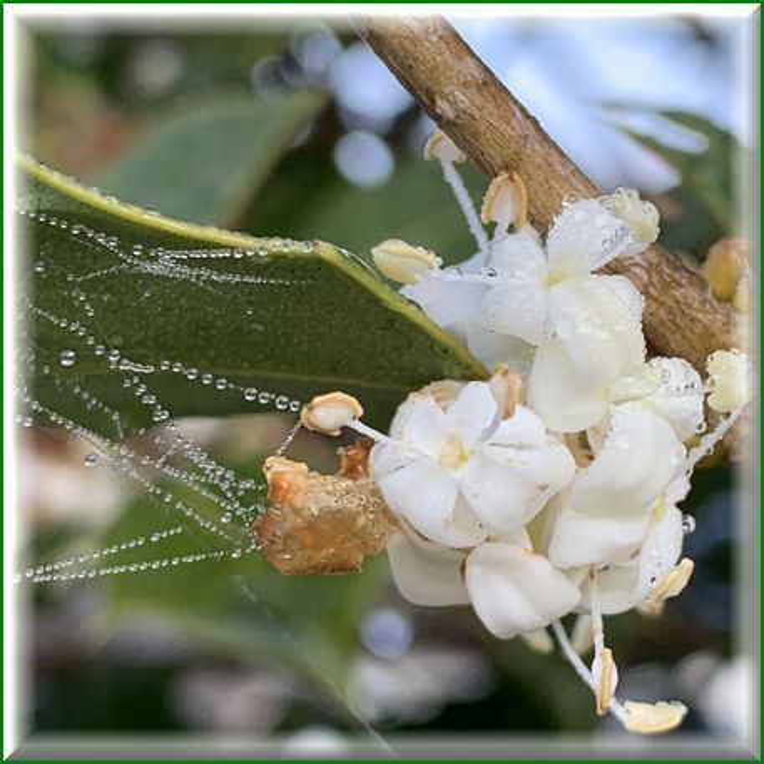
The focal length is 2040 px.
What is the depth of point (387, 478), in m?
0.060
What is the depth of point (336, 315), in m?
0.065
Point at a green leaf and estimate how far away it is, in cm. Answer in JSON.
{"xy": [209, 315], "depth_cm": 6.5}
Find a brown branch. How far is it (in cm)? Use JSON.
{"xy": [542, 171], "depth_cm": 6.1}
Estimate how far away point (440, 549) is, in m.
0.061
